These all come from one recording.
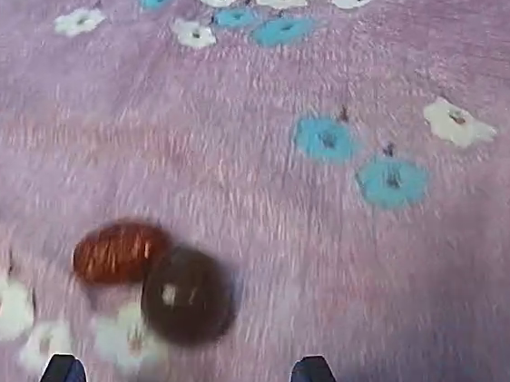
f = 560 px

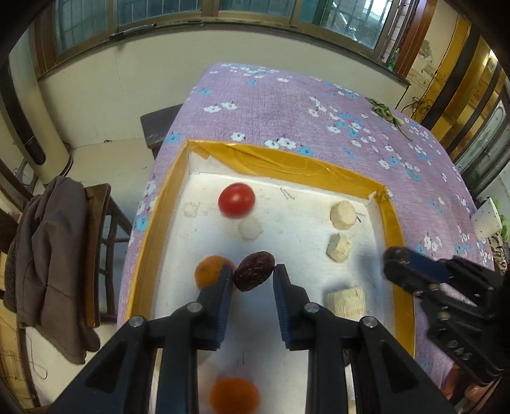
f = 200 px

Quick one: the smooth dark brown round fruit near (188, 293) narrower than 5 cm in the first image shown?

Yes

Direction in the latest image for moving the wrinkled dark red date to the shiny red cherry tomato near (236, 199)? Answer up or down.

Up

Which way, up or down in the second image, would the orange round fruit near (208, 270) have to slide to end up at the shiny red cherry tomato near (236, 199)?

Up

